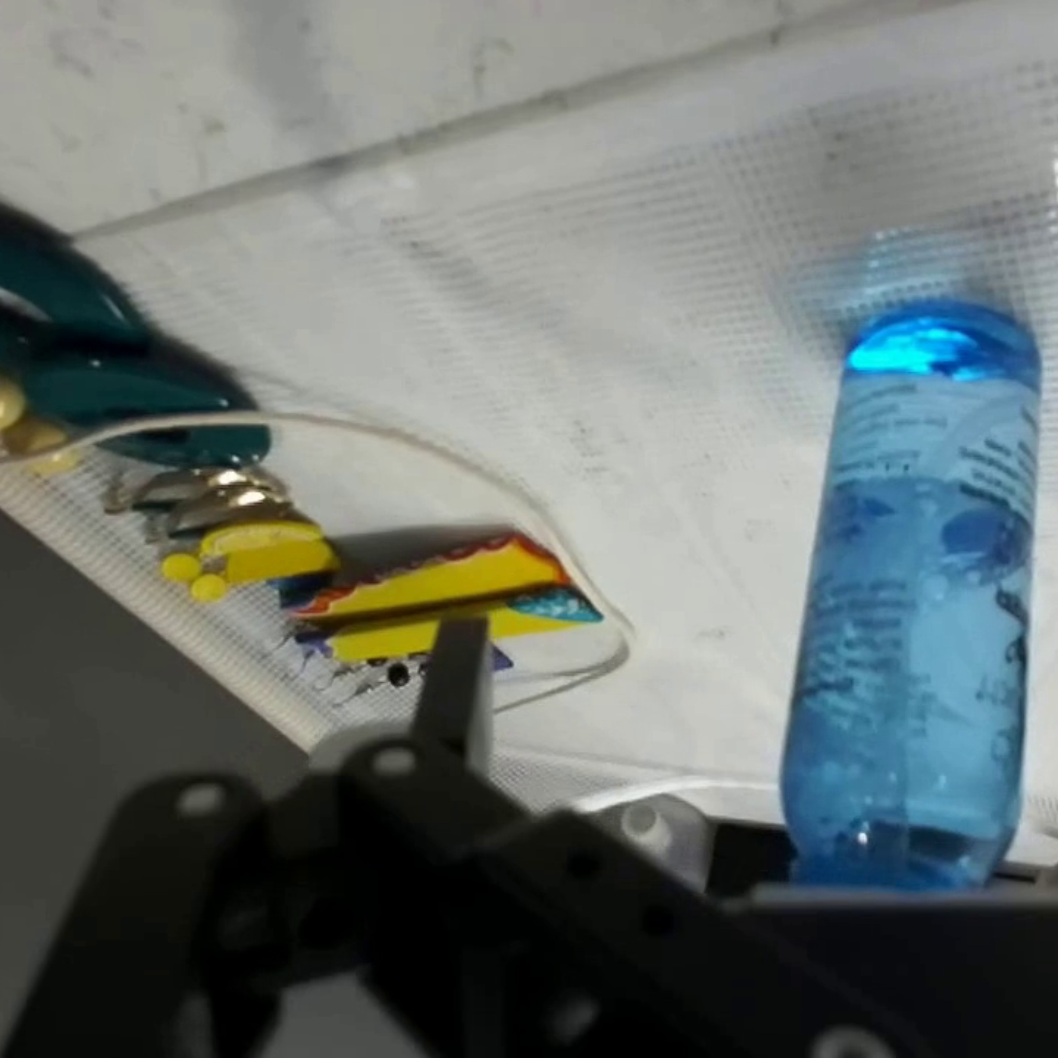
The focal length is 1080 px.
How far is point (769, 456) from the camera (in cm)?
21.3
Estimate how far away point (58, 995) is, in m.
0.083
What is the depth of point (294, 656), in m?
0.343
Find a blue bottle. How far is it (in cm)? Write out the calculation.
Position in the image: (920, 587)
Edge pixels: (808, 587), (1028, 599)
Apparent size = sqrt((1028 - 808)^2 + (599 - 587)^2) = 220 px
Actual size: about 3.0 cm
Depth = focal length * actual size / apparent size = 1080 * 3.0 / 220 = 14.7 cm
